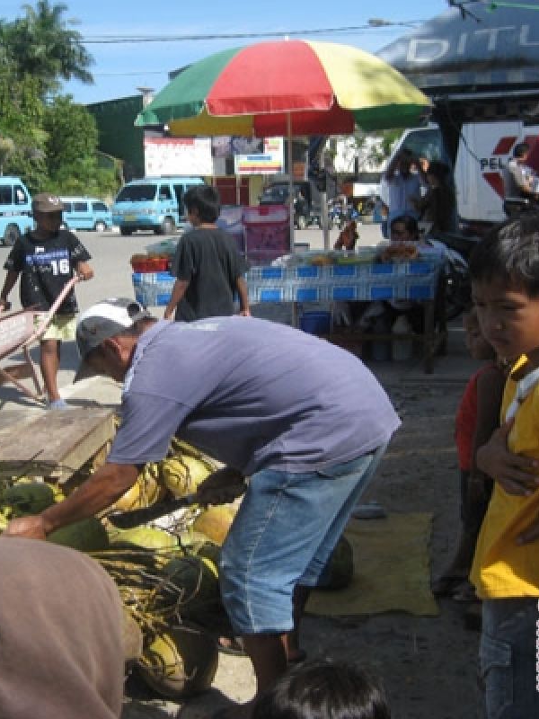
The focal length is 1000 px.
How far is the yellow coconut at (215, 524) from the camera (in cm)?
454.7
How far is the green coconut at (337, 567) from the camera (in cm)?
450.0
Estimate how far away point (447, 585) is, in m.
4.449
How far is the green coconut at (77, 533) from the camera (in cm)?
369.9
